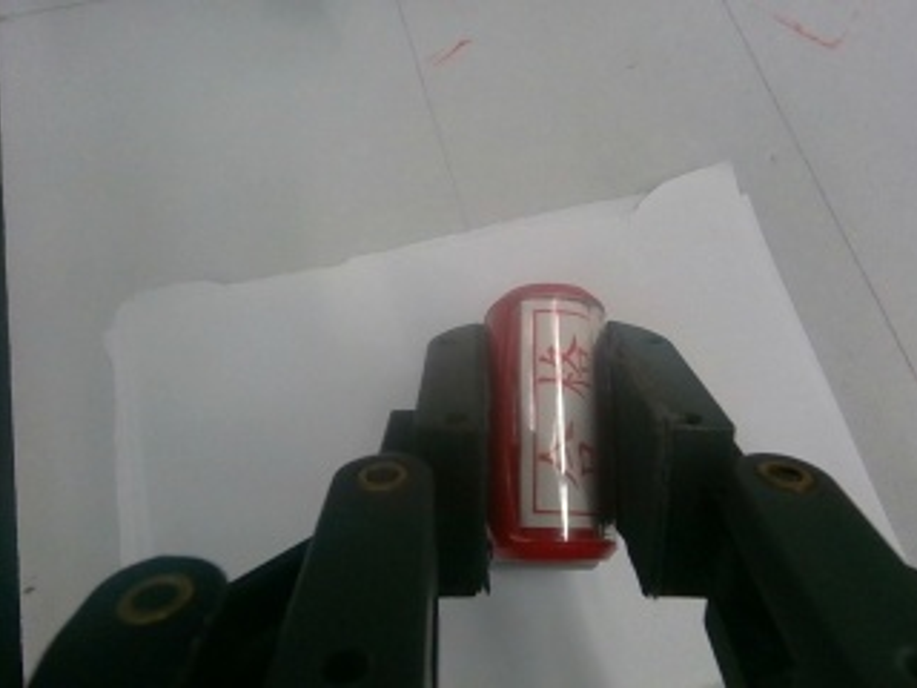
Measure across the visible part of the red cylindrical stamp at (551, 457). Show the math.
Physical size ≈ 4.1 cm
Edges: (549, 284), (553, 560)
Apparent size = √((553 - 549)² + (560 - 284)²) = 276 px
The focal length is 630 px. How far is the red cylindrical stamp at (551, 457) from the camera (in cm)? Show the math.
Depth = focal length × physical size / apparent size = 630 × 4.1 / 276 = 9.4 cm
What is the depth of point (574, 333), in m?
0.10
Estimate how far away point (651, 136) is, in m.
0.16
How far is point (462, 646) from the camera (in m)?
0.12
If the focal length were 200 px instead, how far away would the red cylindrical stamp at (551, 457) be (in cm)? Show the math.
Depth = focal length × physical size / apparent size = 200 × 4.1 / 276 = 3.0 cm
